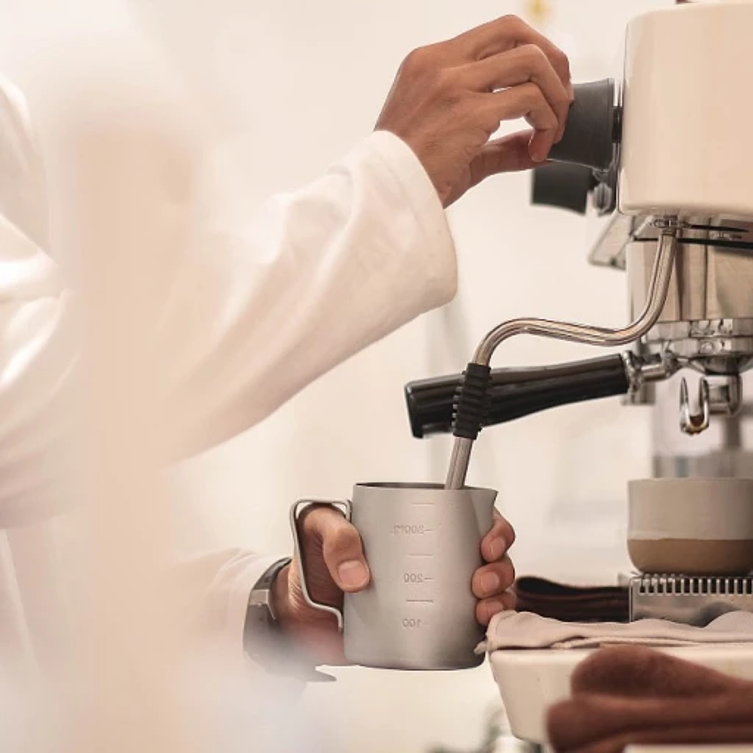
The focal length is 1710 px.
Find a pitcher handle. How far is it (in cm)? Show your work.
Position in the image: (299, 550)
Edges: (312, 500), (340, 631)
Apparent size = sqrt((340 - 312)^2 + (631 - 500)^2) = 134 px
True size ≈ 7.0 cm
Depth = focal length * true size / apparent size = 1710 * 7.0 / 134 = 89.3 cm
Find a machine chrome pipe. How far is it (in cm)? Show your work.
Position in the image: (571, 336)
Edges: (447, 474), (674, 259)
Apparent size = sqrt((674 - 447)^2 + (474 - 259)^2) = 313 px
True size ≈ 15.6 cm
Depth = focal length * true size / apparent size = 1710 * 15.6 / 313 = 85.2 cm
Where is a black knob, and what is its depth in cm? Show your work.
Position in the image: (590, 127)
Edges: (580, 163), (603, 80)
Apparent size = sqrt((603 - 580)^2 + (163 - 80)^2) = 86 px
True size ≈ 4.5 cm
Depth = focal length * true size / apparent size = 1710 * 4.5 / 86 = 89.5 cm
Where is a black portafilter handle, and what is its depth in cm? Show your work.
Position in the image: (514, 393)
Edges: (408, 411), (628, 375)
Apparent size = sqrt((628 - 408)^2 + (411 - 375)^2) = 223 px
True size ≈ 13.2 cm
Depth = focal length * true size / apparent size = 1710 * 13.2 / 223 = 101.2 cm
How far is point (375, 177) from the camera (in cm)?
83.0
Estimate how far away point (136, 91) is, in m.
0.569
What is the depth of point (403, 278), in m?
0.832
